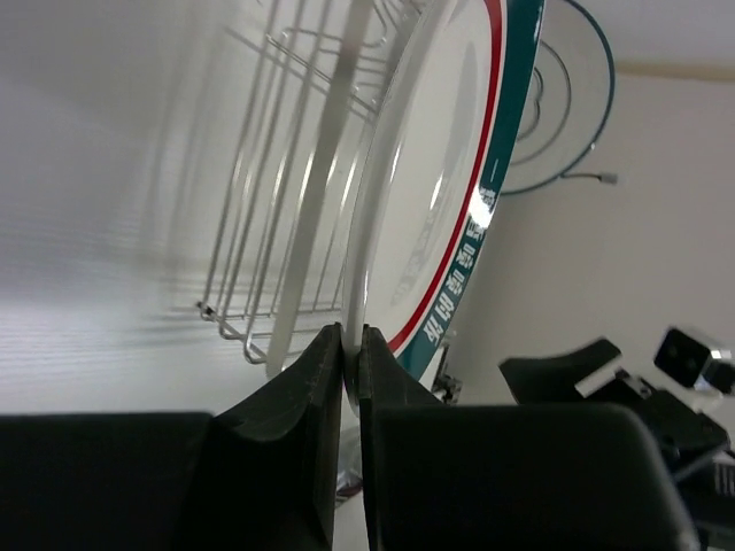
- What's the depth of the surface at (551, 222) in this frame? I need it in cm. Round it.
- 102cm from the camera.
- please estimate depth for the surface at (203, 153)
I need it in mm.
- About 300mm.
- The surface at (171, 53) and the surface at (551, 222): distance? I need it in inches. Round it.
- My estimate is 36in.
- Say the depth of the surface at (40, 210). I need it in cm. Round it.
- Somewhere near 23cm.
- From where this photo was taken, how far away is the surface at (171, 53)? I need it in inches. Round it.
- Close to 10in.
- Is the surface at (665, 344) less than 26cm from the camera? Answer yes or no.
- No
